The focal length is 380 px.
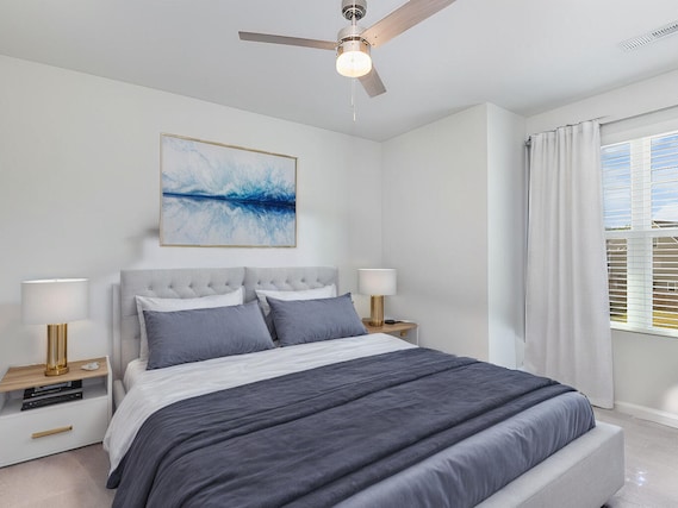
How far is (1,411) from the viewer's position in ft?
7.26

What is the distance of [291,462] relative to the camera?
1.26m

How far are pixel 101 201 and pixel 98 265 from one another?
0.49m

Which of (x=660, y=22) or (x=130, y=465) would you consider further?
(x=660, y=22)

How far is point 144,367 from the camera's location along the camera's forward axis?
2448mm

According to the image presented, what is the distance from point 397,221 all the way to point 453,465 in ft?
10.3

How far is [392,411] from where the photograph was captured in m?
1.66

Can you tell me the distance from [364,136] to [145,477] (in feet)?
12.3

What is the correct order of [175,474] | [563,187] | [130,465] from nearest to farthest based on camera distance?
[175,474]
[130,465]
[563,187]

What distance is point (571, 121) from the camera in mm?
3363

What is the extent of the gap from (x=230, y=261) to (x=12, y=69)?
200 centimetres

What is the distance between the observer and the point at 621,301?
10.4ft

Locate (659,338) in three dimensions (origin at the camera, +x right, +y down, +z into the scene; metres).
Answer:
(2.46, 0.65, 2.93)

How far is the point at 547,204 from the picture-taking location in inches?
136

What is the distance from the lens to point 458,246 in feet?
11.8

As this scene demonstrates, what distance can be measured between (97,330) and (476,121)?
3.57m

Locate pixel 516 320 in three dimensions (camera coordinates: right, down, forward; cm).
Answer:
(171, 64, 365)

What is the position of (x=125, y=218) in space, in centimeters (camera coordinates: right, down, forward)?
(-166, -28, 290)

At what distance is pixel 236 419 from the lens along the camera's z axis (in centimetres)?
156

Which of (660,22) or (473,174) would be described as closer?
(660,22)

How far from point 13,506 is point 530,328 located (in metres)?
3.86

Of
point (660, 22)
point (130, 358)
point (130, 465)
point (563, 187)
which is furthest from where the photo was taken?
point (563, 187)
